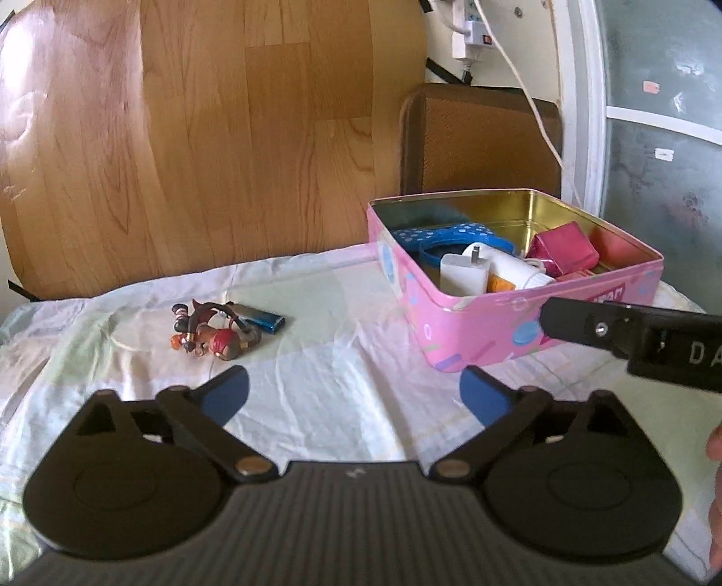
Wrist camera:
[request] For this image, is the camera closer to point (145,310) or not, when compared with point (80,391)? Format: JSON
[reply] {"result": false}
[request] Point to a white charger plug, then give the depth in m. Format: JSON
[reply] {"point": [465, 273], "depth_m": 0.31}
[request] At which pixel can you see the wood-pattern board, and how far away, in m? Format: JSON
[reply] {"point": [181, 135], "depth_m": 0.39}
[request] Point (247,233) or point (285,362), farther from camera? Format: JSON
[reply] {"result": "point (247,233)"}
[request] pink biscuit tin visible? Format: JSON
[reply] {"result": true}
